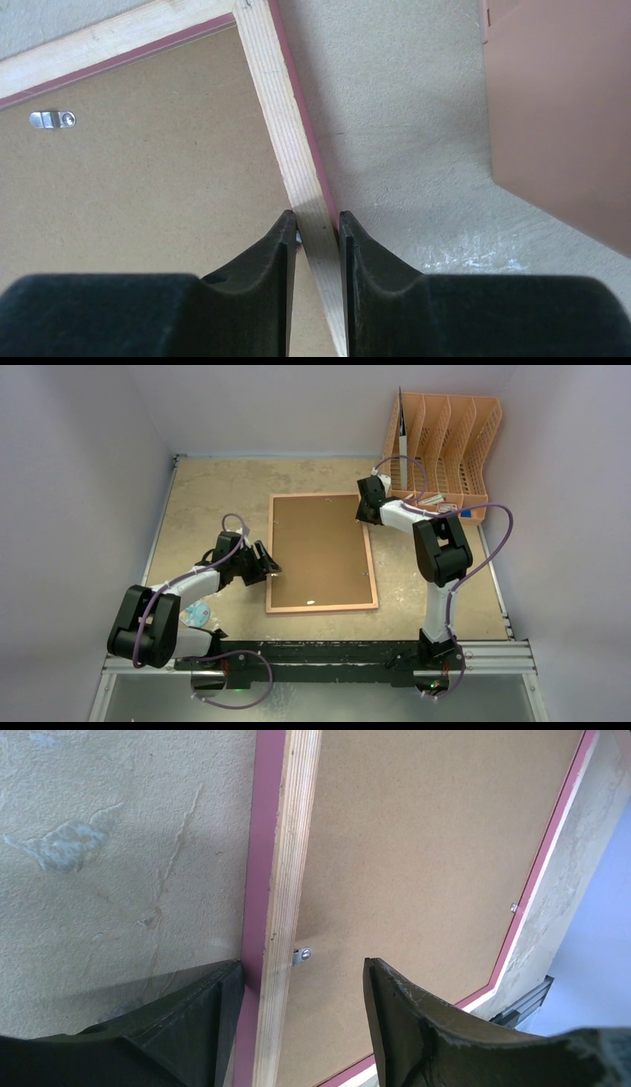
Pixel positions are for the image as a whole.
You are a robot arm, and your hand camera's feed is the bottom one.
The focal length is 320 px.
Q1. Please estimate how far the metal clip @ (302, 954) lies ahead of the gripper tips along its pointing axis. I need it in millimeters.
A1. 16 mm more.

